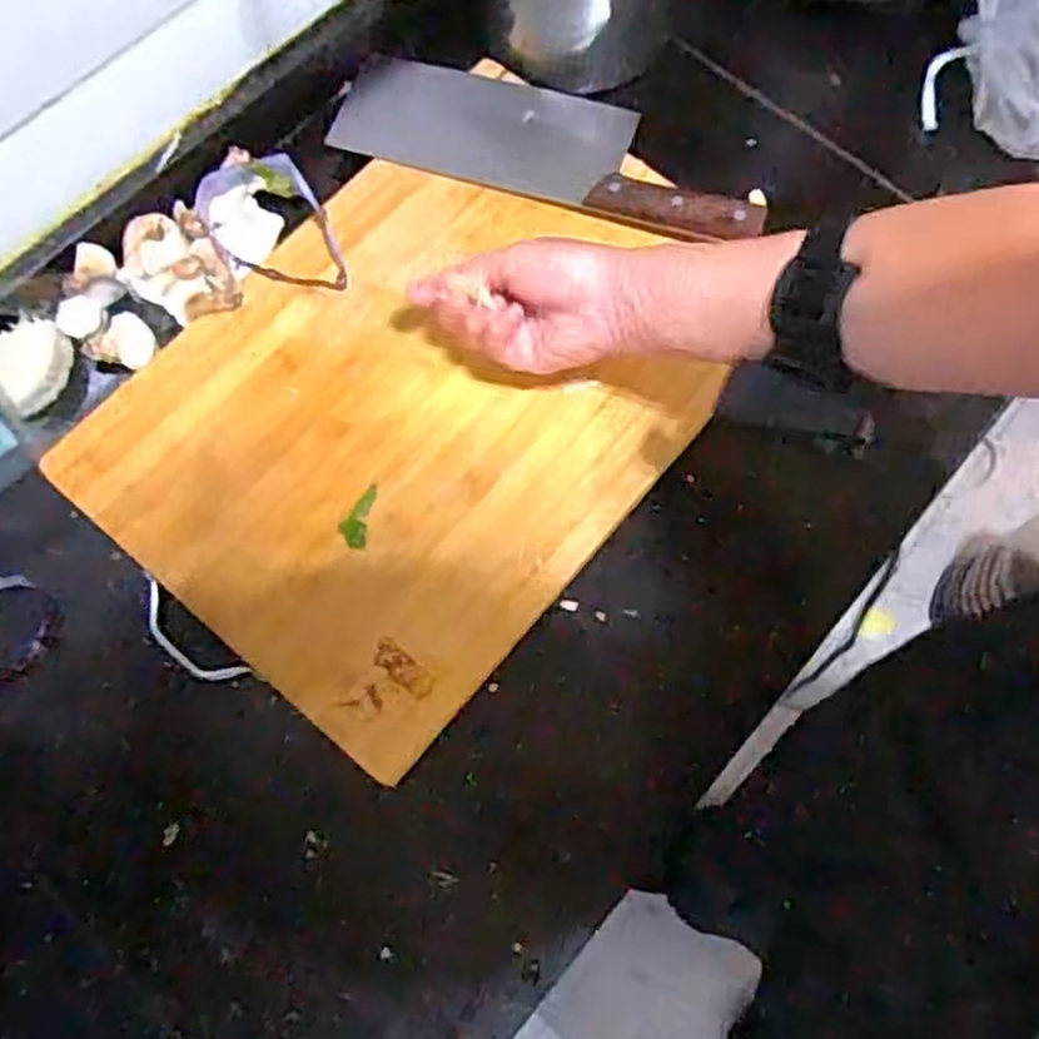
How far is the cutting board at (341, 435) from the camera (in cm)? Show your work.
Edge pixels: (655, 237), (255, 673)
Actual size ≈ 37.8 cm
Size in the image = √((655 - 255)² + (673 - 237)²) = 592 px
Focal length ≈ 910 px
Depth = focal length × actual size / size in the image = 910 × 37.8 / 592 = 58.1 cm
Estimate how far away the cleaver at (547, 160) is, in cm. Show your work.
Edge pixels: (344, 100), (765, 207)
Actual size ≈ 30.5 cm
Size in the image = √((765 - 344)² + (207 - 100)²) = 434 px
Depth = focal length × actual size / size in the image = 910 × 30.5 / 434 = 64.0 cm
